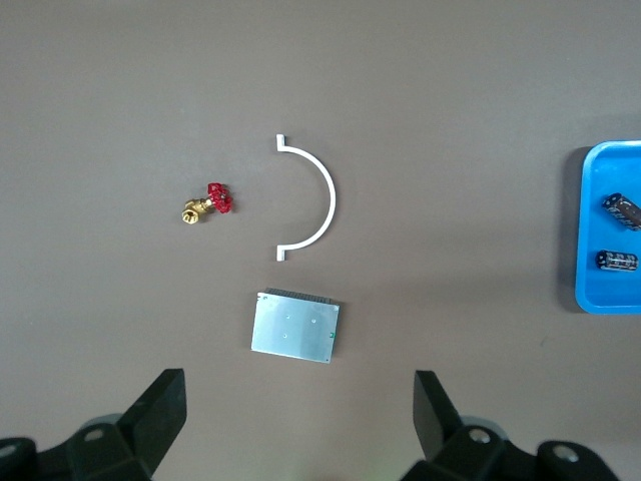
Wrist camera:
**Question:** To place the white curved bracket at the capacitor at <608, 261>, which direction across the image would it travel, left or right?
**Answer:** right

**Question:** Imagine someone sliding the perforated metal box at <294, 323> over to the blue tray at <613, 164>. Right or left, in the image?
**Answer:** right

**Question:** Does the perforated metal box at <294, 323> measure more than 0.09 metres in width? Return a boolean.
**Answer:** true

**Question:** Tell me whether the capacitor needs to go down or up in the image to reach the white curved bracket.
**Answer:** up

